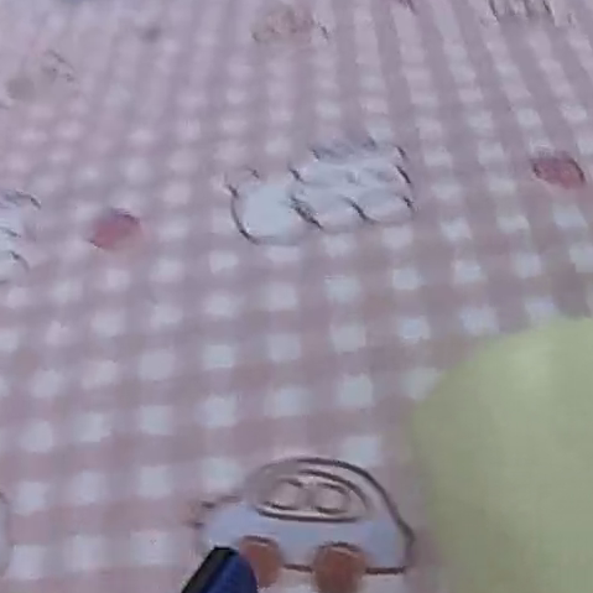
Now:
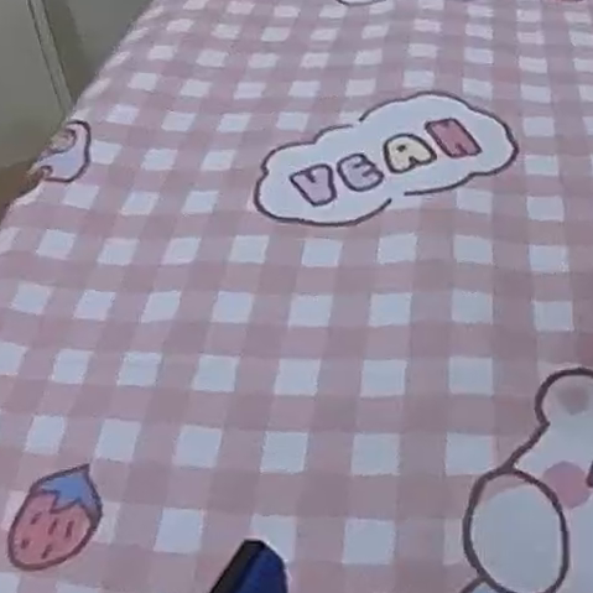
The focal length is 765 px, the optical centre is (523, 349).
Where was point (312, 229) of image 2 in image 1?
out of view
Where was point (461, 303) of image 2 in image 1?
out of view
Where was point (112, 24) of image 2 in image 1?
out of view
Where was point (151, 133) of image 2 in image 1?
out of view
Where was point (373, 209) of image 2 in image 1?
out of view
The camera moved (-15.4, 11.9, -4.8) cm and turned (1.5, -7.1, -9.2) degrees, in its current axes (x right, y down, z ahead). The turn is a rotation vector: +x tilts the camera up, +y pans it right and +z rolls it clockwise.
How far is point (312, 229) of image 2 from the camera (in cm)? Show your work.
In image 1: out of view, so can't triangulate
Depth ≈ 24.3 cm
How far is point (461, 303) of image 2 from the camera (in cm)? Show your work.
In image 1: out of view, so can't triangulate
Depth ≈ 22.7 cm
